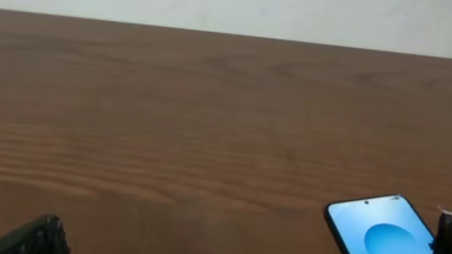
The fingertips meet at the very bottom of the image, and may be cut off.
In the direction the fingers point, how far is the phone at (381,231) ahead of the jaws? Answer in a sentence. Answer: Projected onto the approach axis, the distance from the fingertips to the phone at (381,231) comes to 0.159 m.
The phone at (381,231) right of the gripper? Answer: yes
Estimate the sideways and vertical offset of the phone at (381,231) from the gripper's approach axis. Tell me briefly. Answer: Move the gripper 0.095 m right and 0.151 m down.
